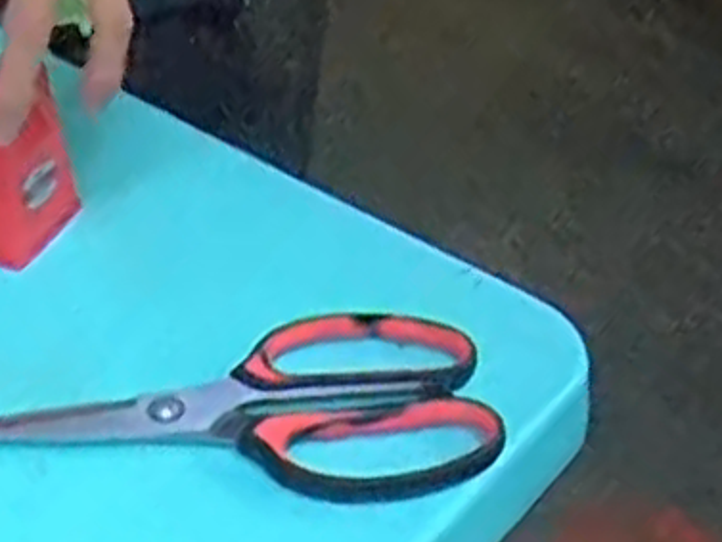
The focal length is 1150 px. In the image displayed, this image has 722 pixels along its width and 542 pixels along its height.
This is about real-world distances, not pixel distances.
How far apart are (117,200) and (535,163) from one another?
12.12 inches

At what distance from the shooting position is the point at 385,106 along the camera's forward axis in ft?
2.769

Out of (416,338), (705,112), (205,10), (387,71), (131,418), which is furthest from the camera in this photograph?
(205,10)

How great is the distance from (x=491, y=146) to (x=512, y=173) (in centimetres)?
2.3

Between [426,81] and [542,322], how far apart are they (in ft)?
1.086

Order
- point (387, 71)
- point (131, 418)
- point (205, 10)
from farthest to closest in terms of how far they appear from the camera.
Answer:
point (205, 10), point (387, 71), point (131, 418)

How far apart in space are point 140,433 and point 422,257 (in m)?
0.171

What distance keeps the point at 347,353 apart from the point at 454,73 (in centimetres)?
35.6

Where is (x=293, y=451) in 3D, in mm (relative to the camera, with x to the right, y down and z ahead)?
(-25, 68, 427)

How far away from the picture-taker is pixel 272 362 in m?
0.460

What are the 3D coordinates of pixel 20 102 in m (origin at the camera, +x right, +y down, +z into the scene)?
(-0.133, -0.065, 0.449)

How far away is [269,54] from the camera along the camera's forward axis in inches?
35.62

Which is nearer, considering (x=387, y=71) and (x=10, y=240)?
(x=10, y=240)

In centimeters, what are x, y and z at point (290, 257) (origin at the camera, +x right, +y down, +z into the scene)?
(-3.3, -0.6, 53.9)

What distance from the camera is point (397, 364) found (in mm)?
465

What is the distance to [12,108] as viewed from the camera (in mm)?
449

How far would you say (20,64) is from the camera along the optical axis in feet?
1.463

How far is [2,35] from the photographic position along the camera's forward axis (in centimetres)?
44.0

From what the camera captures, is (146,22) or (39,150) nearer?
(39,150)

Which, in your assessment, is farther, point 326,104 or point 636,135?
point 326,104

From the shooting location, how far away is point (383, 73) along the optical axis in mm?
831

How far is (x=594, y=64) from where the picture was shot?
669 millimetres

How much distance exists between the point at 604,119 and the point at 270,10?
30.5 cm
